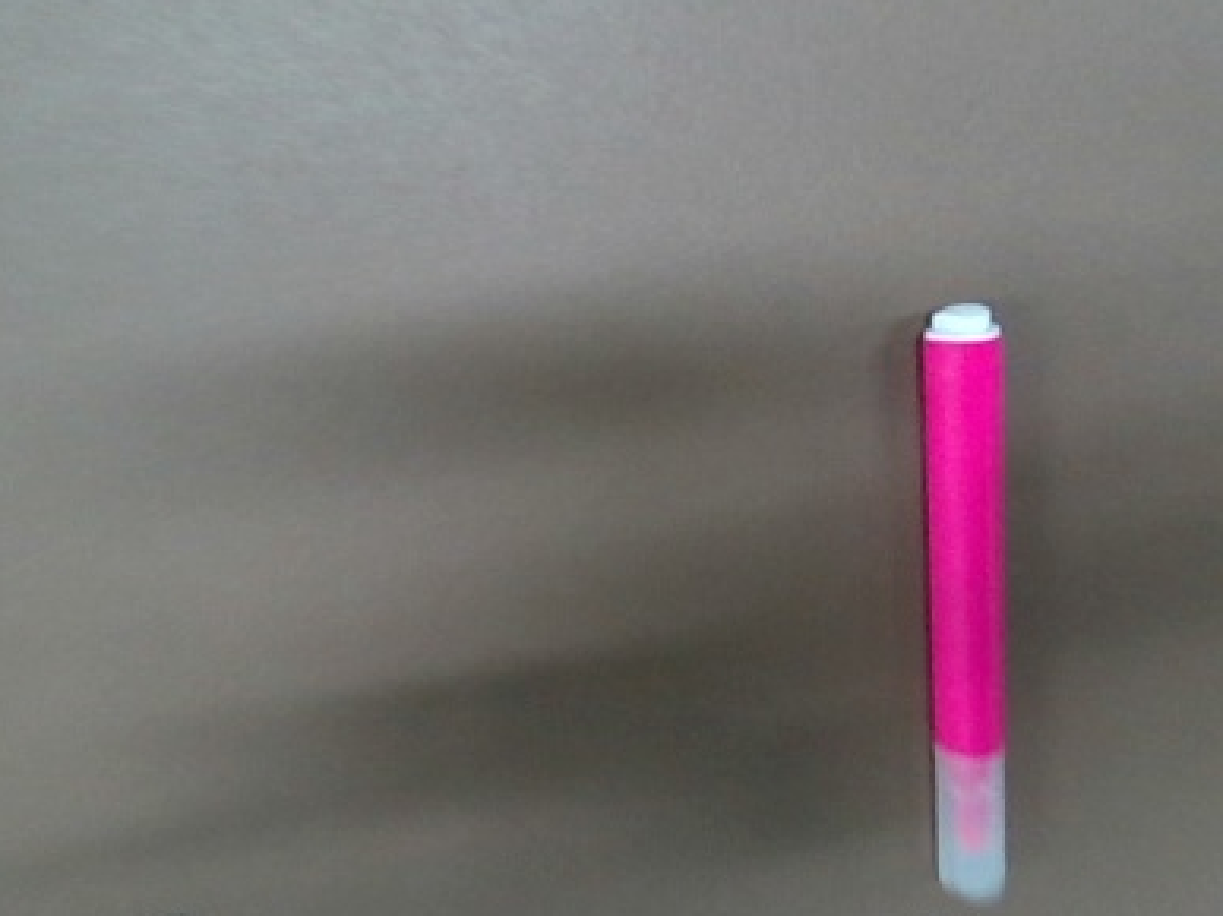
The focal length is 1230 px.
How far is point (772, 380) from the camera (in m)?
0.251
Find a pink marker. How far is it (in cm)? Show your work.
Position in the image: (965, 598)
Edges: (926, 603), (1005, 602)
Apparent span = √((1005 - 926)² + (603 - 602)²) = 79 px
Actual span ≈ 1.7 cm
Depth = focal length · actual span / apparent span = 1230 · 1.7 / 79 = 26.5 cm
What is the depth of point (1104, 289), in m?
0.252
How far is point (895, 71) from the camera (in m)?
0.237
